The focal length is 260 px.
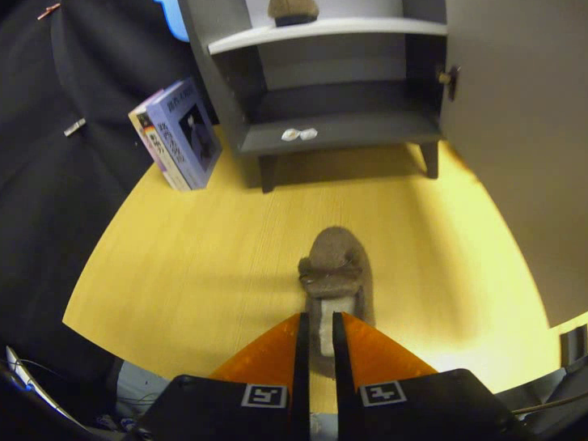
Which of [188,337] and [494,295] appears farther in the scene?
[188,337]

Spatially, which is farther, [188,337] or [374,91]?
[374,91]

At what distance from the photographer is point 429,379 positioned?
66 mm

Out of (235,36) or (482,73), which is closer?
(482,73)

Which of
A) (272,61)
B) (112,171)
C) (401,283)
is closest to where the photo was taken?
(401,283)

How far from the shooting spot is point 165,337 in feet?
1.212

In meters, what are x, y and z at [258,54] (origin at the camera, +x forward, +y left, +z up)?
(0.494, 0.093, 0.433)

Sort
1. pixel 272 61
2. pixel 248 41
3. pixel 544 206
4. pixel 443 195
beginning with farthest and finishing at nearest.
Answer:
pixel 272 61
pixel 443 195
pixel 248 41
pixel 544 206

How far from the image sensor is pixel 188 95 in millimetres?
494

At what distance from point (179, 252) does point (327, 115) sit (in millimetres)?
397

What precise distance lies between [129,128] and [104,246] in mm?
530

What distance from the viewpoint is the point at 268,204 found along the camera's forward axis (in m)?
0.494

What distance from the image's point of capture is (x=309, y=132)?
1.354 ft

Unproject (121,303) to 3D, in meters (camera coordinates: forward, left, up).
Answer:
(0.428, 0.349, -0.194)

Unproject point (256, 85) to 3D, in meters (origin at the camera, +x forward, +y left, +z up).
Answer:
(0.492, 0.086, 0.326)

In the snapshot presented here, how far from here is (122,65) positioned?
0.582 meters

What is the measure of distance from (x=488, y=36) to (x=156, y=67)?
2.874 feet

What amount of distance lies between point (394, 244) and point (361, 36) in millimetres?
510

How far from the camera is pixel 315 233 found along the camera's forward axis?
0.429 metres

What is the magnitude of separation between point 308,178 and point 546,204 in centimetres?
41.7

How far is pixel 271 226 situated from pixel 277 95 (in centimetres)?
34.9

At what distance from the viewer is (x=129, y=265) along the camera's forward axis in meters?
0.480

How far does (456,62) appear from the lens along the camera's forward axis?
23.3cm
